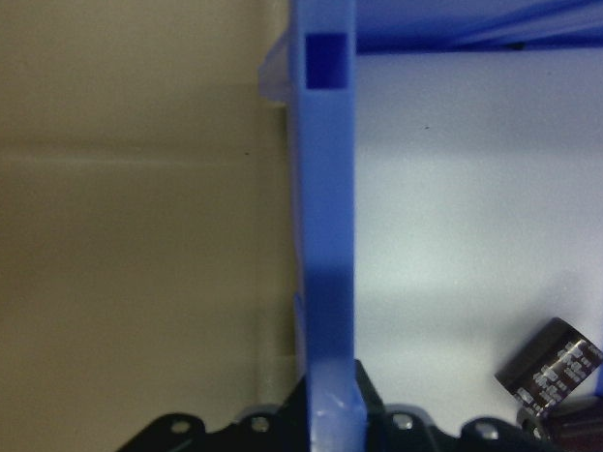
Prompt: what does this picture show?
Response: a close-up view down over the edge of a blue plastic bin with a pale bottom and dark cylinders in its corner, next to a plain tan surface, with black gripper parts at the bottom of the frame.

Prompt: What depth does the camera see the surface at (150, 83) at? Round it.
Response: 25cm

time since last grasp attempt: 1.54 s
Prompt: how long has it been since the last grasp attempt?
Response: 1.54 seconds

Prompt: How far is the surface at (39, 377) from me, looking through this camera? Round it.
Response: 28cm

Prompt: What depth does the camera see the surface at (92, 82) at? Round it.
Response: 24cm

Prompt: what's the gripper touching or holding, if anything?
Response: it's hard to tell, but the blue rim runs right between the gripper's fingers.

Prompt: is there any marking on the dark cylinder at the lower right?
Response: yes, it has rows of small, light-coloured printed text on its side.

